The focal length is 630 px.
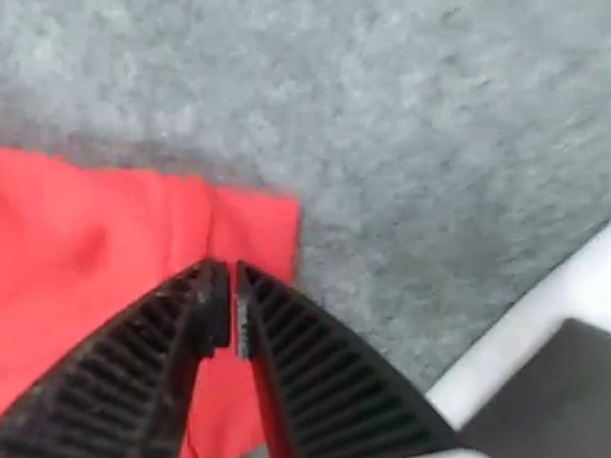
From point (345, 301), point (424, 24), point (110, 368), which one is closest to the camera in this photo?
point (110, 368)

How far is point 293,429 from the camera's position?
90mm

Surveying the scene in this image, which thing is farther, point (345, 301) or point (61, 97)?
point (345, 301)

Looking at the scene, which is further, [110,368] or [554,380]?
[554,380]

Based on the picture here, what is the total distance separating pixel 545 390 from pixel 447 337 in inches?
1.04

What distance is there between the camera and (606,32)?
12.2cm

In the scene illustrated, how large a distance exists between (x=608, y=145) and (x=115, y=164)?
0.102m

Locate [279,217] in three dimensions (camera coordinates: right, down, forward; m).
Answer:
(-0.005, -0.003, 0.135)

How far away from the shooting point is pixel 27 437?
0.275ft

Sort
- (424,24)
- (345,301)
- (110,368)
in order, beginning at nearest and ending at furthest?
(110,368) → (424,24) → (345,301)

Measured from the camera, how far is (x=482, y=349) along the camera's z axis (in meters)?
0.151

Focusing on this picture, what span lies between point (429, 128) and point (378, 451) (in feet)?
0.223

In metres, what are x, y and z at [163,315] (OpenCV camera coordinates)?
(-0.025, 0.015, 0.112)

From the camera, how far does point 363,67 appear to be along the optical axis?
0.404 ft

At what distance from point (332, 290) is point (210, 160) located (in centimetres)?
4.2

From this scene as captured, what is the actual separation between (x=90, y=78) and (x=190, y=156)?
2.5 cm

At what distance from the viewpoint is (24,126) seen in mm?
125

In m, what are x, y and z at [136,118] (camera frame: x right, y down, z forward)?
(-0.034, -0.022, 0.126)

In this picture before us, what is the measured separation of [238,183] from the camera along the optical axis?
5.24 inches

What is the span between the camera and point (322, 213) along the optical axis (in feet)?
0.451

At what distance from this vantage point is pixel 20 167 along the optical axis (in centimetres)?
12.4

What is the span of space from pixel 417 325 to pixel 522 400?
28 millimetres
